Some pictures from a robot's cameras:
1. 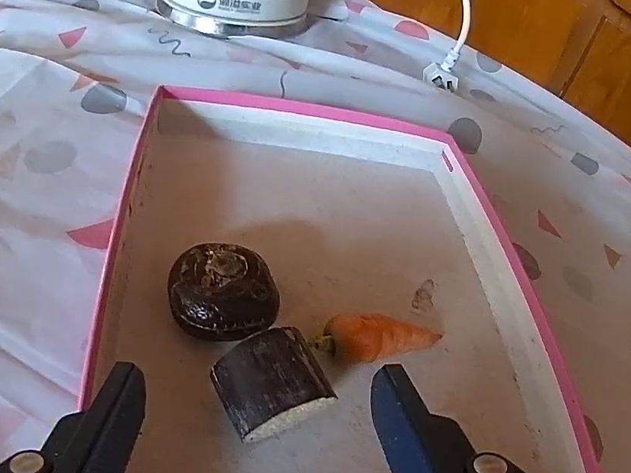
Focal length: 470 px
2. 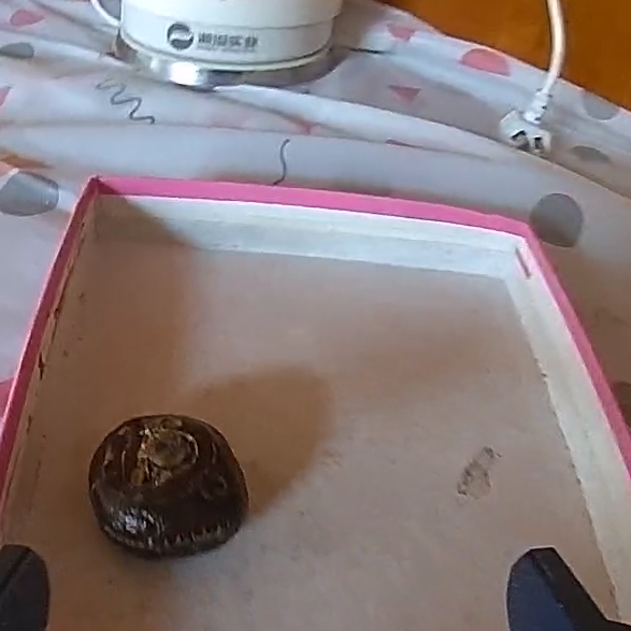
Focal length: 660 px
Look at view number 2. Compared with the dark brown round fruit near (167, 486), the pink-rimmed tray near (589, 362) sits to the right in the photo.
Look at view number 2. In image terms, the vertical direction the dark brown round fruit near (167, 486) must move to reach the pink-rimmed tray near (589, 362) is up.
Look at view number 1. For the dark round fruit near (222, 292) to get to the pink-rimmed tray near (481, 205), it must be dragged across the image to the right.
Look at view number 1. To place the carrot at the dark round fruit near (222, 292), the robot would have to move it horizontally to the left in the image.
